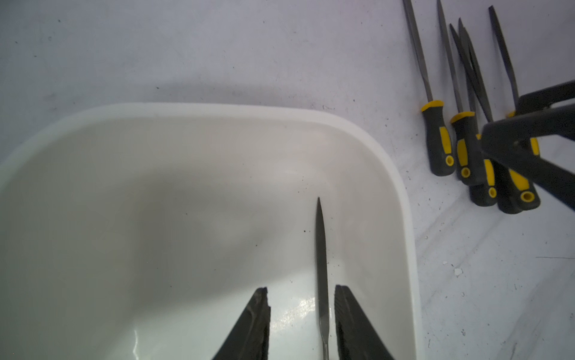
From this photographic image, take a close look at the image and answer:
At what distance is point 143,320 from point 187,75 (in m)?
0.151

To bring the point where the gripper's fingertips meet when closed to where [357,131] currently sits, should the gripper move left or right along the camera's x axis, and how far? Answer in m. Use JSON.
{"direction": "right", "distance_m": 0.029}

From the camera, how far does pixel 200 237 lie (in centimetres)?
13.4

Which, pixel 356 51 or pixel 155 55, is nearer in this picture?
pixel 155 55

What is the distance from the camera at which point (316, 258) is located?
150mm

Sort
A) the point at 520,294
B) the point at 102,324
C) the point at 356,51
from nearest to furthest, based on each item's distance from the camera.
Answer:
the point at 102,324 → the point at 356,51 → the point at 520,294

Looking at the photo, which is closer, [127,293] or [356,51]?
[127,293]

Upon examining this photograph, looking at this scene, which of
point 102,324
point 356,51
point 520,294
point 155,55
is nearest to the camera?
point 102,324

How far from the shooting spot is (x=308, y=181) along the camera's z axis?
154mm

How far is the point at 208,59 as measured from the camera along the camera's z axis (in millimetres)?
146

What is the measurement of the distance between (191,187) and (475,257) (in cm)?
24.8

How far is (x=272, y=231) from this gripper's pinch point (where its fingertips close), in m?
0.055

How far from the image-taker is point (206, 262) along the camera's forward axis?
0.437 feet

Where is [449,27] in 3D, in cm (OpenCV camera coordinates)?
(15.0, -14.1, 19.7)

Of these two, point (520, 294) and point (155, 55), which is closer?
point (155, 55)

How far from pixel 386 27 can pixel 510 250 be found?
9.09 inches

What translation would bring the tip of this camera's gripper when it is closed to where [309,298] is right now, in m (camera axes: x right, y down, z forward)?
(0.010, 0.030, 0.052)

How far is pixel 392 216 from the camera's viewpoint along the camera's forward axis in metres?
0.107

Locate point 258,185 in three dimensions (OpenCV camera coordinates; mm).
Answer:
(-27, 3, 145)

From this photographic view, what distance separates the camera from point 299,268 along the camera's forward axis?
147 mm

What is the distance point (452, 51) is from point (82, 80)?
30.1cm

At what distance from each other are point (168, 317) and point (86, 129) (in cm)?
11.1

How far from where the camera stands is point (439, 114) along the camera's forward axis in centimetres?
17.5

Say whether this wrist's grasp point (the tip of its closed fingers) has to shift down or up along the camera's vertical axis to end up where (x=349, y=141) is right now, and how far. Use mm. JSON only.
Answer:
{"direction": "up", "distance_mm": 69}

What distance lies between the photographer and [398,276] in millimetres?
107

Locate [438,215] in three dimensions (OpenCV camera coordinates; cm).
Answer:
(12.7, 2.9, 17.9)

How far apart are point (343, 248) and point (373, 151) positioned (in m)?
0.086
